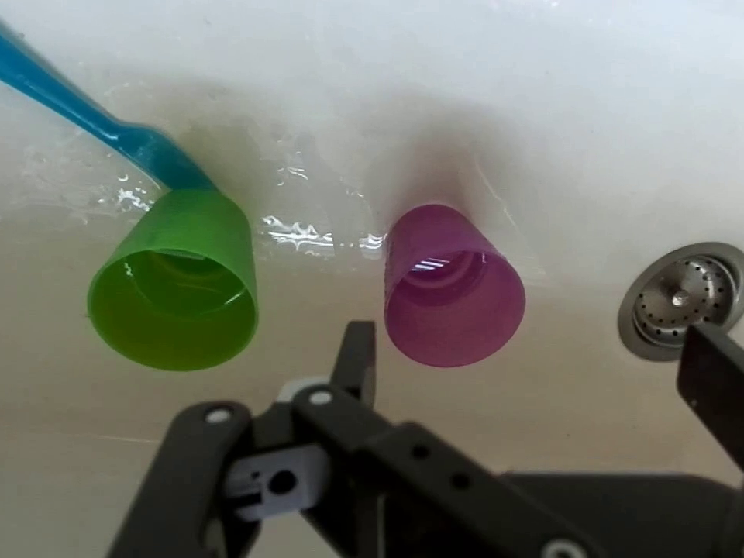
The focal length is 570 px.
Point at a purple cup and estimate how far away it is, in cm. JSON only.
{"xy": [452, 310], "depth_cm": 34.3}
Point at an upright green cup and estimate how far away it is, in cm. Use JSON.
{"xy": [173, 310], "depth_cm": 31.8}
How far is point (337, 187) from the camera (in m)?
0.349
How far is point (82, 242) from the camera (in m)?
0.344
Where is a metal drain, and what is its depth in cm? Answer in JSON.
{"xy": [684, 299], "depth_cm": 43.6}
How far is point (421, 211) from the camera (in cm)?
35.6
